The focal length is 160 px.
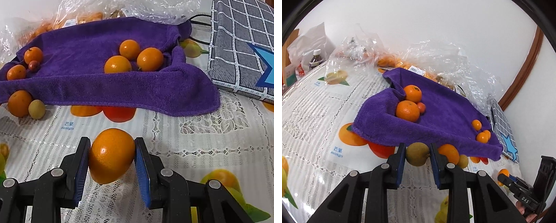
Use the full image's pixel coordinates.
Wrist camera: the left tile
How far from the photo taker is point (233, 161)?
0.404 ft

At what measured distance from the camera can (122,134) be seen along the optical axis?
0.110 m

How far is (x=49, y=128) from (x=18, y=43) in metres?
0.367

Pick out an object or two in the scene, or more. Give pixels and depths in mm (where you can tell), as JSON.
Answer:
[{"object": "orange", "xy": [112, 156], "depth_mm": 99}, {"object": "lace-covered desk", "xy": [201, 132]}]

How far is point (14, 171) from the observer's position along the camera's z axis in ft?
0.437

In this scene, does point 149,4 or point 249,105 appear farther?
point 149,4

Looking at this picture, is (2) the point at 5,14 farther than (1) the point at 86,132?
Yes

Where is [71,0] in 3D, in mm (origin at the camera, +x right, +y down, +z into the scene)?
(-185, -332, 370)

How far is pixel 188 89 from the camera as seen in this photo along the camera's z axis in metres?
0.151

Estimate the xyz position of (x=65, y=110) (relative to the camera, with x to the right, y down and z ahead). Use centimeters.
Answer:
(-9.0, -0.1, 19.1)

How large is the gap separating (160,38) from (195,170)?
229mm

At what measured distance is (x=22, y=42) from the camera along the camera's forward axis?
359 millimetres

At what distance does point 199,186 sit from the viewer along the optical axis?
7.7 centimetres

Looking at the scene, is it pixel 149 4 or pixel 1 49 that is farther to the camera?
pixel 1 49

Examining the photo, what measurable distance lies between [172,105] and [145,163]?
8.3 centimetres

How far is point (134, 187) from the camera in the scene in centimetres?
12.2

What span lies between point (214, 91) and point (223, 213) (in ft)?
0.446

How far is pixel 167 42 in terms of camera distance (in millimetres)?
214
